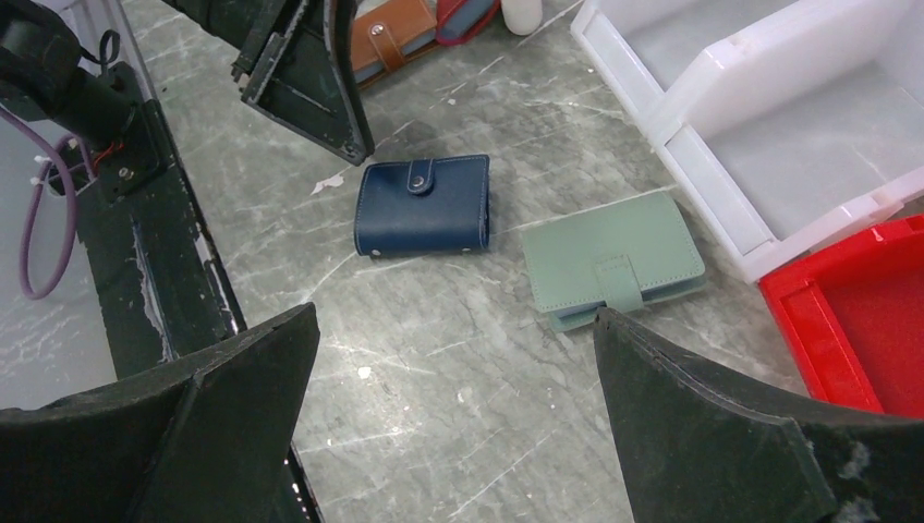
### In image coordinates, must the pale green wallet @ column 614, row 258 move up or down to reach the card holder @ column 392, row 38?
up

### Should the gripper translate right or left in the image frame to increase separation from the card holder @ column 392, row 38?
right

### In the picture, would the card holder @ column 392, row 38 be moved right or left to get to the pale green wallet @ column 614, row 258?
right

